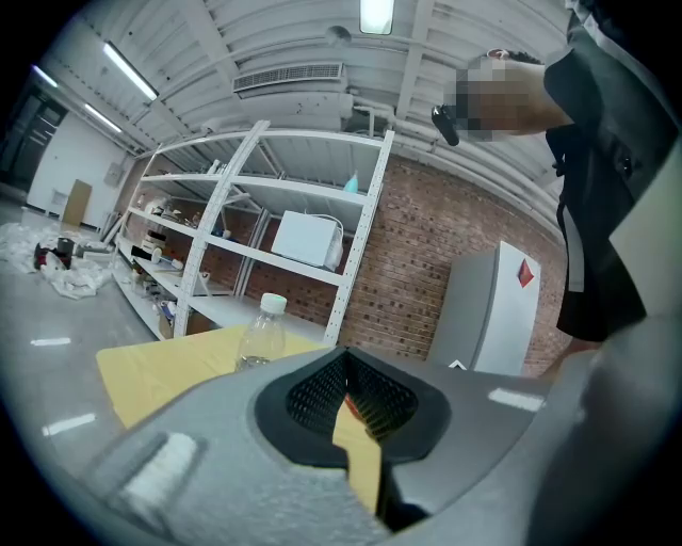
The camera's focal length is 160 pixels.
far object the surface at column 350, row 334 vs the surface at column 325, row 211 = The surface at column 350, row 334.
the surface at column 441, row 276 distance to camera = 1.30 m.
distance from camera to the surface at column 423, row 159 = 1.41 m.
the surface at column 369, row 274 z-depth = 1.35 m.
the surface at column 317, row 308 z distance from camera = 1.33 m.
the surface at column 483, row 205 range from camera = 1.36 m.
